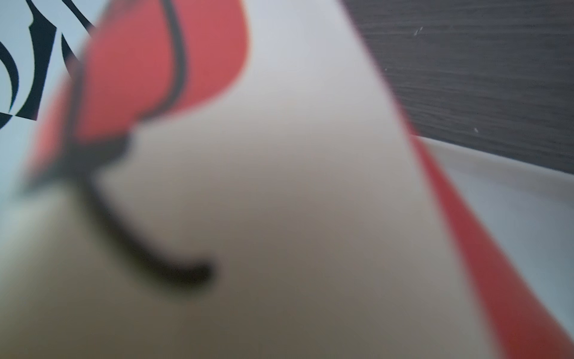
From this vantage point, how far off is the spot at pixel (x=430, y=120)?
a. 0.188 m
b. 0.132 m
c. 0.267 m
b. 0.132 m

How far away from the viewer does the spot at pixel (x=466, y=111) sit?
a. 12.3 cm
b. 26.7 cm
a. 12.3 cm

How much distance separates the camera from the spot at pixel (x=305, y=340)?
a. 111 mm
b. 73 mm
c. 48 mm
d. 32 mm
b. 73 mm

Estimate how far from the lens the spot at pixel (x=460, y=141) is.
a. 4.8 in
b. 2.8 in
a. 4.8 in

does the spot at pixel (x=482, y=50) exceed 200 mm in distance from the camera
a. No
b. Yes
a. No

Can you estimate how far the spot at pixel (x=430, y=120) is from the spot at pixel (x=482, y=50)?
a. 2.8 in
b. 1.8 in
b. 1.8 in

